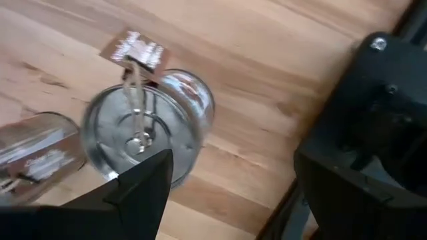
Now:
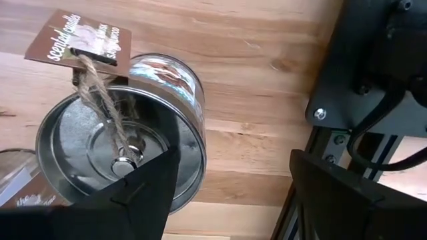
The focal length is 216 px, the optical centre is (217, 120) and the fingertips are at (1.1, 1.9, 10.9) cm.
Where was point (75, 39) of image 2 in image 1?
[132, 49]
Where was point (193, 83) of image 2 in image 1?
[207, 101]
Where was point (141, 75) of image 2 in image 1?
[169, 84]
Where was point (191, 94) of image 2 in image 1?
[201, 108]
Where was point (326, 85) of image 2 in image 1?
[317, 135]
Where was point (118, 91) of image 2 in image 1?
[148, 91]
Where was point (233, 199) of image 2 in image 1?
[215, 213]
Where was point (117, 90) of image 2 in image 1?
[148, 90]
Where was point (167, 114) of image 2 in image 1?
[177, 117]
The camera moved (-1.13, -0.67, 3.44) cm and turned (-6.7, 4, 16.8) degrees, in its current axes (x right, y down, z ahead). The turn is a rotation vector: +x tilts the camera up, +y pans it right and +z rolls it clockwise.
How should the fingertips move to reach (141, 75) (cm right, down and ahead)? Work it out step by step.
Match in image 1: (169, 84)
Lens distortion: small
Corrected for the turn = (169, 84) rotated by (6.7, -4, -16.8) degrees = (139, 75)
Parallax in x = 139 - 141 = -2 px, too small to triangulate
Depth by eye ≈ 11.4 cm
Right of the camera = (x - centre x) × depth / focal length = (141 - 217) × 11.4 / 216 = -4.0 cm
Down from the camera = (y - centre y) × depth / focal length = (75 - 120) × 11.4 / 216 = -2.4 cm
Offset = (right, down, depth) - fingertips = (-4.0, -2.4, 11.4) - (1.1, 1.9, 10.9) = (-5.1, -4.3, 0.5) cm
Between the fingers? no
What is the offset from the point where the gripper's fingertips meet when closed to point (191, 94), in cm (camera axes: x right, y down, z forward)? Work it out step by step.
Match in image 1: (201, 108)
Lens distortion: small, but the shift is too small to rely on once the turn is undone
Depth by eye ≈ 13.2 cm
Right of the camera = (x - centre x) × depth / focal length = (191 - 217) × 13.2 / 216 = -1.6 cm
Down from the camera = (y - centre y) × depth / focal length = (94 - 120) × 13.2 / 216 = -1.6 cm
Offset = (right, down, depth) - fingertips = (-1.6, -1.6, 13.2) - (1.1, 1.9, 10.9) = (-2.7, -3.5, 2.3) cm
Between the fingers? no
